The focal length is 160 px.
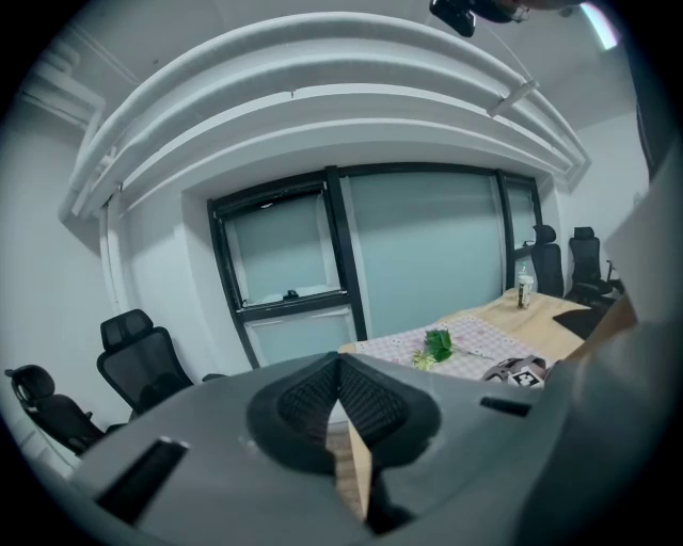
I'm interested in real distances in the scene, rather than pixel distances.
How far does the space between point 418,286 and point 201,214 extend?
1655mm

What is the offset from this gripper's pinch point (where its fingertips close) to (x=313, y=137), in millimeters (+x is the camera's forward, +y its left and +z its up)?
(572, 152, 763)

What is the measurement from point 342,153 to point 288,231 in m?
0.615

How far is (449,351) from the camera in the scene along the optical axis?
520mm

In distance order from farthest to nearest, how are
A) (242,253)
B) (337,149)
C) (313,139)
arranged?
(242,253)
(337,149)
(313,139)

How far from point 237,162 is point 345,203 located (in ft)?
2.295

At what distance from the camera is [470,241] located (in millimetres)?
1179

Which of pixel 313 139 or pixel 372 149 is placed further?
pixel 372 149

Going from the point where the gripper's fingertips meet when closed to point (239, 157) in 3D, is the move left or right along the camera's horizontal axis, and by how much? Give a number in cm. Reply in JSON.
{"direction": "left", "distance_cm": 54.6}

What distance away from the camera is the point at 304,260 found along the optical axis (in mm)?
1121

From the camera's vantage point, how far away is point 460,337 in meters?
0.619

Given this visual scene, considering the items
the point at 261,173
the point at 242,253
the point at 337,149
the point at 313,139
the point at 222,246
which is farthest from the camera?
the point at 242,253

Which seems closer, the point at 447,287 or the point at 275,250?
the point at 275,250

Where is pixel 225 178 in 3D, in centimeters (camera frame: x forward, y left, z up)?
(73.0, 66.2, 54.7)

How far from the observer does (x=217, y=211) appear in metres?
0.932

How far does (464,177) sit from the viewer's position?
109.2 centimetres

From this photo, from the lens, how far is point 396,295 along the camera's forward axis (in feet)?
3.929

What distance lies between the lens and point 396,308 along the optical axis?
121.3 centimetres

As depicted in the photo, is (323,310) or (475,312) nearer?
(475,312)

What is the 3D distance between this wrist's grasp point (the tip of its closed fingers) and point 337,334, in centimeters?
116.9

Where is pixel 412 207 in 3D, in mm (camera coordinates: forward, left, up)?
(1106, -538, 500)

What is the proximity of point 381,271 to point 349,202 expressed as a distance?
1.790 ft

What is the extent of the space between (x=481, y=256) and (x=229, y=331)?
217.2 cm

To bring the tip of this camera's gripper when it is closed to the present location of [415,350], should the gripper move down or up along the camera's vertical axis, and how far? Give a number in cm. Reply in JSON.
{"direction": "down", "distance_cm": 28.3}

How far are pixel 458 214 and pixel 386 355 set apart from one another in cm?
126.3

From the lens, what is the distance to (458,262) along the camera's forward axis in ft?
3.934

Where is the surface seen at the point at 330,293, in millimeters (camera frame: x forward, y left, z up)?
(1117, 75, -142)
